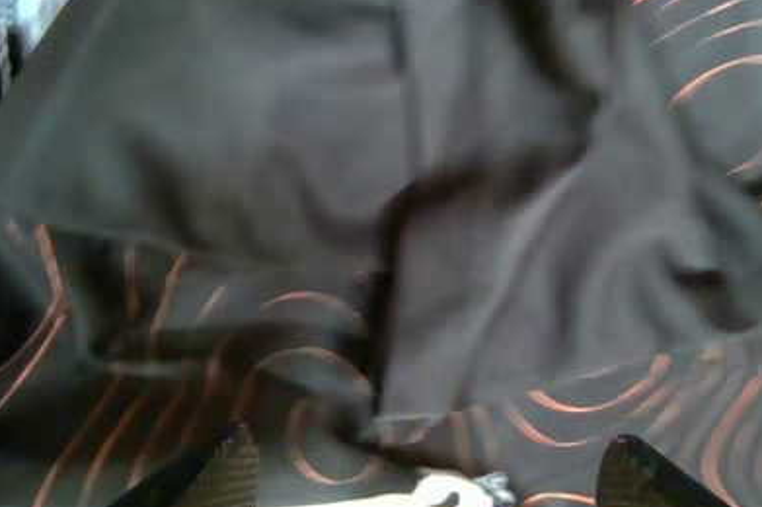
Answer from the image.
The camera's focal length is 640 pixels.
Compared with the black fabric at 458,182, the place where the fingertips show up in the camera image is lower.
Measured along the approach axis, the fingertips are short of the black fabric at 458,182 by 83 mm.
